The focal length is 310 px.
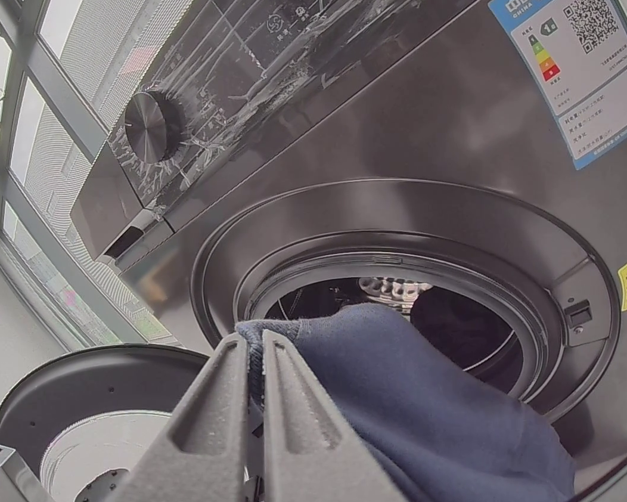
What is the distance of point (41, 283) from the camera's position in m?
2.584

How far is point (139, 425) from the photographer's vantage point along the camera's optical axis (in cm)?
34.9

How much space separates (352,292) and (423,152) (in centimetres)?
54.1

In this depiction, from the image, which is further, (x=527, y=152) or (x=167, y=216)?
(x=167, y=216)

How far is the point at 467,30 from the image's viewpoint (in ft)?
0.416

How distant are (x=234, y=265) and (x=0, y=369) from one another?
11.947 ft

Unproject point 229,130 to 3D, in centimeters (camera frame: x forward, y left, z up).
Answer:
(19.3, 5.6, 8.0)

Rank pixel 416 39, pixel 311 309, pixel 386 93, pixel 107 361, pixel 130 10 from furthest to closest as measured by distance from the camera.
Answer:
1. pixel 130 10
2. pixel 311 309
3. pixel 107 361
4. pixel 386 93
5. pixel 416 39

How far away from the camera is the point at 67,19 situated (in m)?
0.871

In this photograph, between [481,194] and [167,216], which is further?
[167,216]

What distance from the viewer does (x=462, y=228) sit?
0.695 ft

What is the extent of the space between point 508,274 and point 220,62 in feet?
0.838

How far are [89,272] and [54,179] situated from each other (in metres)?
0.846

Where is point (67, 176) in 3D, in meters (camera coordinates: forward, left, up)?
(1.506, 1.516, 0.396)

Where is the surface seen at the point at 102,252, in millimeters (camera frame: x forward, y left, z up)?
(363, 281, -15)

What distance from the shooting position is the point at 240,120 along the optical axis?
0.186 meters

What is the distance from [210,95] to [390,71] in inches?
4.62

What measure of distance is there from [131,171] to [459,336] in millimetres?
485

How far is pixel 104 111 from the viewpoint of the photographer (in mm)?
1160

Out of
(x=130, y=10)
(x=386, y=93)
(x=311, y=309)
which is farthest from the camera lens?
(x=130, y=10)

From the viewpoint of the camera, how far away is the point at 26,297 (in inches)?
95.84

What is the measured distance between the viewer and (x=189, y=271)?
1.088 feet
